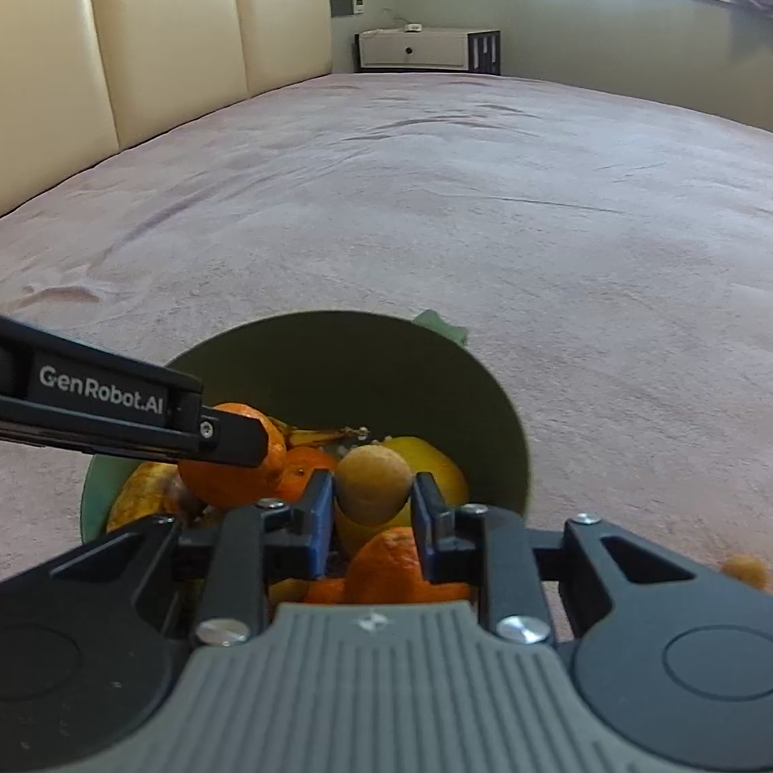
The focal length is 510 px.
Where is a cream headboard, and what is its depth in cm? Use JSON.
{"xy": [23, 71], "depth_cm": 68.5}
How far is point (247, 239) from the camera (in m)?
0.525
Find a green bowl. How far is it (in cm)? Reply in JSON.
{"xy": [318, 370], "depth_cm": 28.1}
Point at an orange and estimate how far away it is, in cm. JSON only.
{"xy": [228, 487], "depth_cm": 19.0}
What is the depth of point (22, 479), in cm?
28.2
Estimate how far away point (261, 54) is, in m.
1.236
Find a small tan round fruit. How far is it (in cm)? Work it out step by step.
Position in the image: (372, 475)
Edges: (343, 512), (399, 456)
Size in the image = sqrt((399 - 343)**2 + (512 - 456)**2) = 79 px
Actual size ~ 2.1 cm
Depth = focal length * actual size / size in the image = 510 * 2.1 / 79 = 13.6 cm
